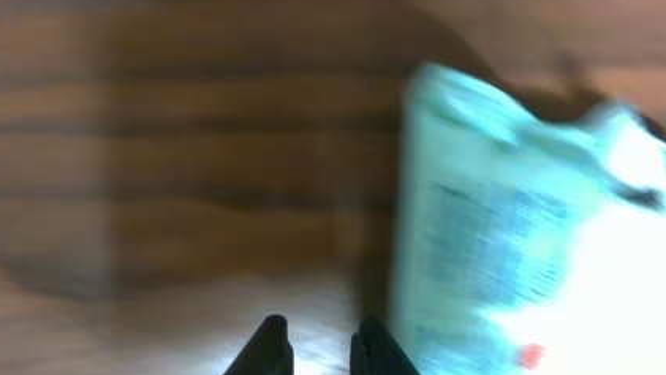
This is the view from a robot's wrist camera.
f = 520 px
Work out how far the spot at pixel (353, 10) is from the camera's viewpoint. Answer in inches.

4.3 inches.

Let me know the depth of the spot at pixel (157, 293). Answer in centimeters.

Looks like 11.2 centimeters.

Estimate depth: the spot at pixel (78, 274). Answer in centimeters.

Somewhere near 11.0 centimeters.

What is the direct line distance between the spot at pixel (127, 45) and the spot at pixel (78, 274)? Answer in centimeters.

Straight line: 5.0 centimeters.

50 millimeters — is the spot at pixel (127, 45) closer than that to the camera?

No

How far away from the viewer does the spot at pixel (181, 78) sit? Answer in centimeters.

Close to 10.7 centimeters.

